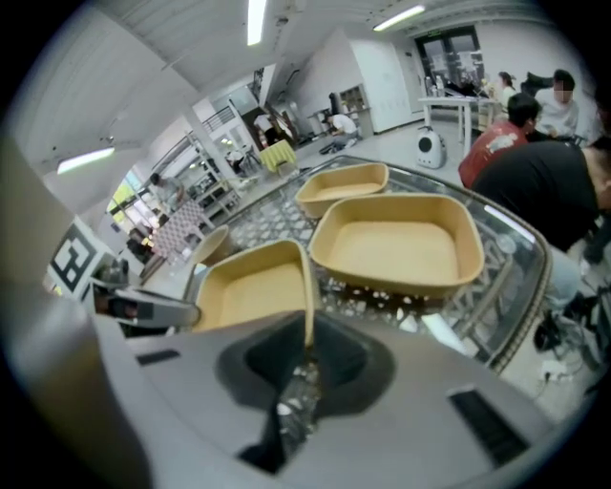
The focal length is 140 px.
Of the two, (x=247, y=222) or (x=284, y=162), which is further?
(x=284, y=162)

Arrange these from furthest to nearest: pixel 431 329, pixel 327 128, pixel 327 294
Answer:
pixel 327 128, pixel 327 294, pixel 431 329

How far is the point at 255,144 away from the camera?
4561mm

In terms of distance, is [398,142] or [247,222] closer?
[247,222]

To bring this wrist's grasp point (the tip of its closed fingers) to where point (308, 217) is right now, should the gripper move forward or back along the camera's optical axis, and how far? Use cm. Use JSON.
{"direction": "forward", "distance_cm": 20.2}

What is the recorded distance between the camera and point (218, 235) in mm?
336

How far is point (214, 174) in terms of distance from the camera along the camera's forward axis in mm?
2600

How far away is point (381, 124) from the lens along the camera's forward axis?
273.2 cm

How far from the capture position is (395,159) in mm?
1651

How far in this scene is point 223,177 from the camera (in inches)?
124.87

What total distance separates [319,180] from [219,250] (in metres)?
0.269

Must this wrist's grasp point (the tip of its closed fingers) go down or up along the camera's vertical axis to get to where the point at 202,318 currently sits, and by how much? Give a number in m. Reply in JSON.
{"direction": "down", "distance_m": 0.049}

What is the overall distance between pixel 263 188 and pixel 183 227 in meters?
1.786

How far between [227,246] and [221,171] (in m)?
3.871

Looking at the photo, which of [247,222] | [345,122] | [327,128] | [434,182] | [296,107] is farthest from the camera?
[296,107]

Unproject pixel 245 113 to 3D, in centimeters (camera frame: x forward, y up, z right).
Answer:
(493.3, 578.9, -294.3)

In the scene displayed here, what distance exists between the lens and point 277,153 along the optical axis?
103.03 inches

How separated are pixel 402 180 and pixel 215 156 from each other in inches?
159.77

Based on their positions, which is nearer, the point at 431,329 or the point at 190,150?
the point at 431,329

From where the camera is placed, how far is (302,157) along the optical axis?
11.487 feet

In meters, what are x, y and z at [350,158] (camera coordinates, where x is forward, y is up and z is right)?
(0.439, 0.279, 0.138)

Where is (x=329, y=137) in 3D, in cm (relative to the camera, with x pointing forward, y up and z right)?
(340.8, 281.5, 53.2)

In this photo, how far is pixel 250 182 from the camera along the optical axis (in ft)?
5.921

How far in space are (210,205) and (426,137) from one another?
4474mm

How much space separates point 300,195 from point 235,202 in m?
3.451

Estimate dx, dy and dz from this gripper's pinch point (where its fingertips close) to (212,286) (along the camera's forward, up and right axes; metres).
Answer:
(0.081, -0.017, -0.142)

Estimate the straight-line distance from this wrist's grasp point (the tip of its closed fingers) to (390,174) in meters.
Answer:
0.345
